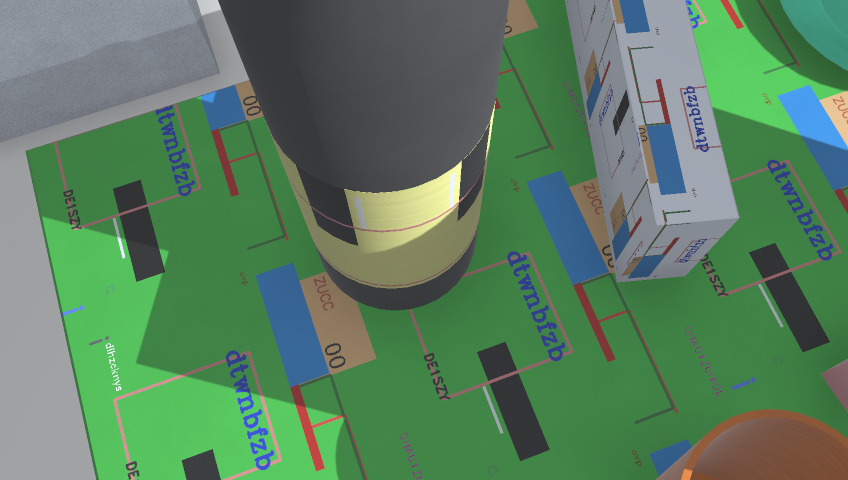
how far away is the surface at 586,422 from the camera in this shot

413 mm or so.

how far away is the surface at 445,151 from the camera in this shot

276 mm or so.

how far away is the surface at 39,191 from the camera in this shot

462 mm or so.

how far away is the surface at 806,238 from the camera in this shot

447 mm or so.

how far away is the surface at 735,464 from the camera in this shot

371 mm or so.

